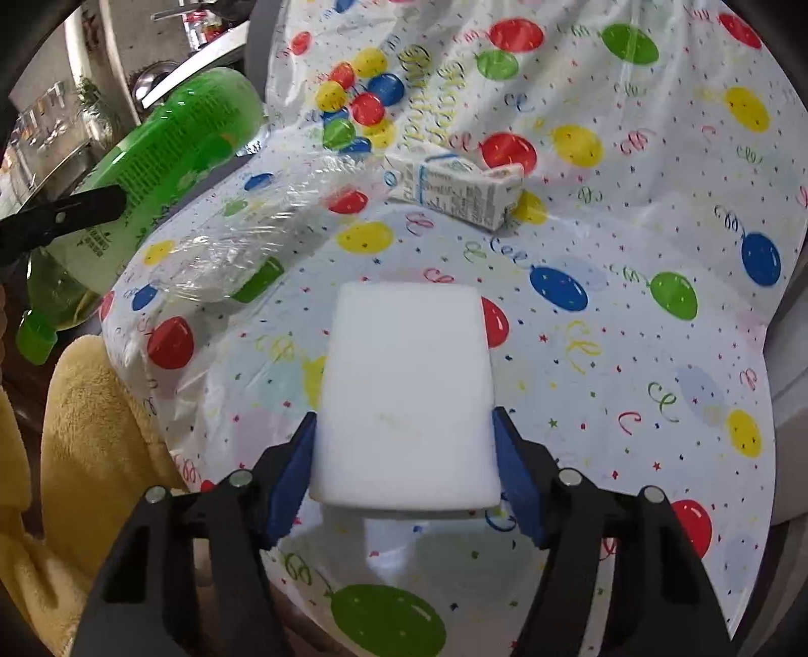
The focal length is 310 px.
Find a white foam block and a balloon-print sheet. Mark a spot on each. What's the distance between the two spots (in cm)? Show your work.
White foam block: at (406, 399), depth ≈ 11.6 cm
Balloon-print sheet: at (630, 354), depth ≈ 15.7 cm
Gap across the image ≈ 14.3 cm
Depth gap = 15.7 − 11.6 = 4.1 cm
Straight-line distance = √(gap across the image² + depth gap²) = √(14.3² + 4.1²) = 14.9 cm
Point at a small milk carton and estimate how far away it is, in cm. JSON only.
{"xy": [454, 189], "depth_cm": 20.6}
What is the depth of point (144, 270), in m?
0.243
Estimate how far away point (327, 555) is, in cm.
10.9
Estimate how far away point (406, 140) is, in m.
0.278
